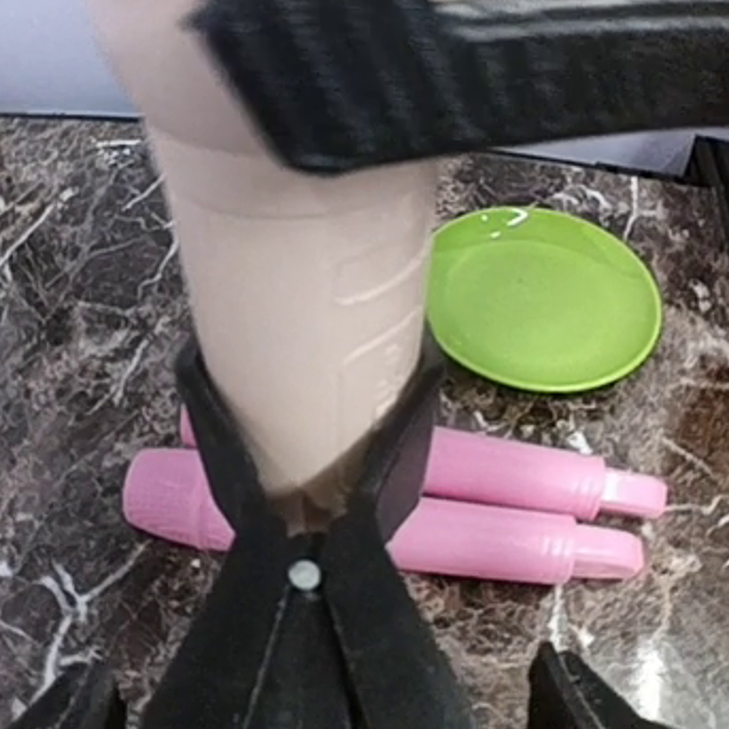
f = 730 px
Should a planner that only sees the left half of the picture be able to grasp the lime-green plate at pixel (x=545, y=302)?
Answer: No.
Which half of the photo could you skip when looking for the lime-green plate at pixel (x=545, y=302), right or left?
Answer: Left.
